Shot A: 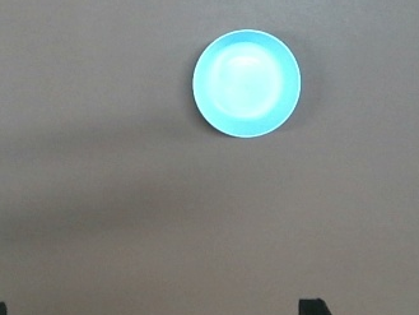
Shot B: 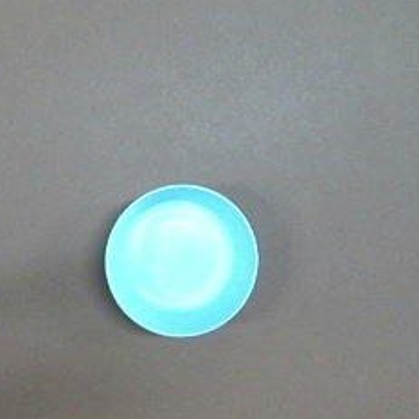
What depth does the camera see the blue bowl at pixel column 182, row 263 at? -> 574 mm
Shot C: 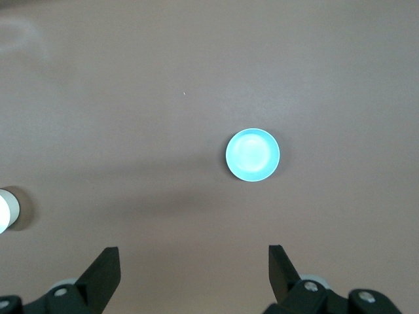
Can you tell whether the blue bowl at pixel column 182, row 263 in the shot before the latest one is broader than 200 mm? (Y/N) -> N
